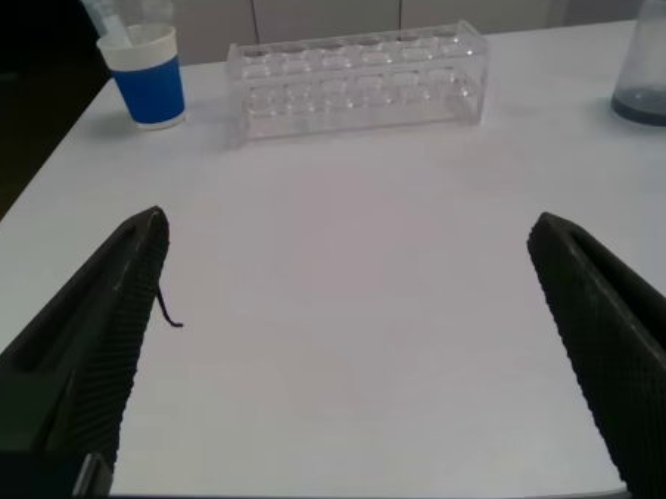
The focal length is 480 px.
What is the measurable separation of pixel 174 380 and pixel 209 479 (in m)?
0.062

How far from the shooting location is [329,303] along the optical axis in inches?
11.84

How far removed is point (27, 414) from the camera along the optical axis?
6.4cm

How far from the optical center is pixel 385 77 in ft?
1.442

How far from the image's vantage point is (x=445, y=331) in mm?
281

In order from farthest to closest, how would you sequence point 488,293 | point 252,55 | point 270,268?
1. point 252,55
2. point 270,268
3. point 488,293

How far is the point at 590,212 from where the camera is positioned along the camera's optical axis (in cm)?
35.7

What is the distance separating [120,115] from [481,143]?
395 mm

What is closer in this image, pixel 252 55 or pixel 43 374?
pixel 43 374

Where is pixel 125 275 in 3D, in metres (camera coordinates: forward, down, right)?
(0.090, 0.005, -0.040)

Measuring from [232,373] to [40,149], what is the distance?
2.340 m

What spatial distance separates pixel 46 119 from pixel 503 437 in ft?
9.018

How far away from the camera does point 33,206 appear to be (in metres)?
0.401

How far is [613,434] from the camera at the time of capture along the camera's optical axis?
8.8 cm

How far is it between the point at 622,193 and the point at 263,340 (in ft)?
0.960

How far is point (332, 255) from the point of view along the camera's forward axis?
335mm

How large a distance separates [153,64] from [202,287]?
0.262m

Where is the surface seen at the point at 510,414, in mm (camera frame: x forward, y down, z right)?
(241, 81, 87)

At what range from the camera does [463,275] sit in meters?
0.314

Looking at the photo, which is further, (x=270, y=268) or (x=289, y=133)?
(x=289, y=133)

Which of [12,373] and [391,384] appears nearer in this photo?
[12,373]

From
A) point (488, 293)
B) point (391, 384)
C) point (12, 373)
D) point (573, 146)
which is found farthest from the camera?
point (573, 146)

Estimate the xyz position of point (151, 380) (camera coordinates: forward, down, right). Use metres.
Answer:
(0.264, 0.074, -0.103)
